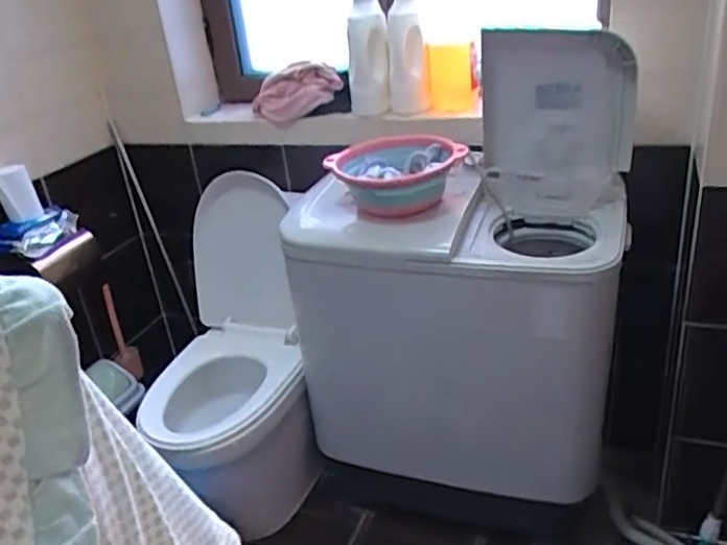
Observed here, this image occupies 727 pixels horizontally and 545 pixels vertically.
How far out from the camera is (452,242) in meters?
1.443

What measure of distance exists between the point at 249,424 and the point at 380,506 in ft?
1.439

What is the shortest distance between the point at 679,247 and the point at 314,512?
3.974 feet

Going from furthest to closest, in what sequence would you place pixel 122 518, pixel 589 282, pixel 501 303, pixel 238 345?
pixel 238 345
pixel 501 303
pixel 589 282
pixel 122 518

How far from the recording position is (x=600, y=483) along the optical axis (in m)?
1.870

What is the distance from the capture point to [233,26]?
6.743 ft

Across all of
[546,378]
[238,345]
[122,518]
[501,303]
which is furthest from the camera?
[238,345]

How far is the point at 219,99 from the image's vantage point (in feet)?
6.802

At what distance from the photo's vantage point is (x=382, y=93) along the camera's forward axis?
5.801ft

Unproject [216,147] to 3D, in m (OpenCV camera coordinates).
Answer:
(-0.434, -0.369, 1.976)

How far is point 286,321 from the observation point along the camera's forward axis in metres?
1.849

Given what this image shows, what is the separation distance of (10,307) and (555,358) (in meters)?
1.531

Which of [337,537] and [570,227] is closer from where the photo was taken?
[570,227]

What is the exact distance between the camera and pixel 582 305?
4.537ft

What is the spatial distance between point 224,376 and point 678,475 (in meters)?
1.225

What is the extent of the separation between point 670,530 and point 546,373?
505 millimetres

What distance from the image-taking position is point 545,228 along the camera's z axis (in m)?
1.601

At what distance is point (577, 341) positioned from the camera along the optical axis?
59.95 inches

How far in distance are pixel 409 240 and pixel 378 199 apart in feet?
0.380

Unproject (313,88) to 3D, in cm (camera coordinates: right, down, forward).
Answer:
(-14.2, -52.9, 191.5)

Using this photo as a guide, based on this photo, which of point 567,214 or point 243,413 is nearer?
point 567,214

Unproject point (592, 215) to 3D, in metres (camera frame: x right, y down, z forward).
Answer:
(0.523, -0.130, 1.524)

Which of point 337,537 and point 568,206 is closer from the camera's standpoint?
point 568,206
